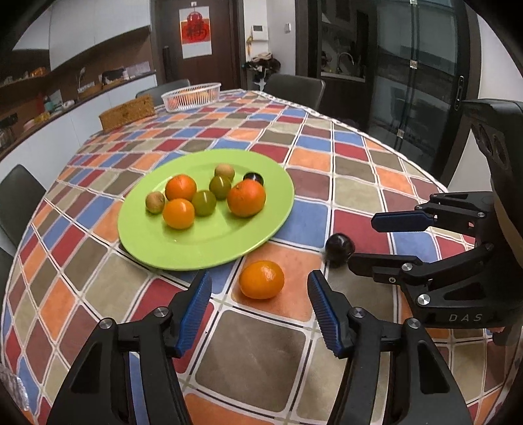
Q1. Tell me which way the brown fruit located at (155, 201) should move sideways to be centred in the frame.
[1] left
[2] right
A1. [2]

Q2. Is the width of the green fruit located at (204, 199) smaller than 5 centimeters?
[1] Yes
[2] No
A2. [1]

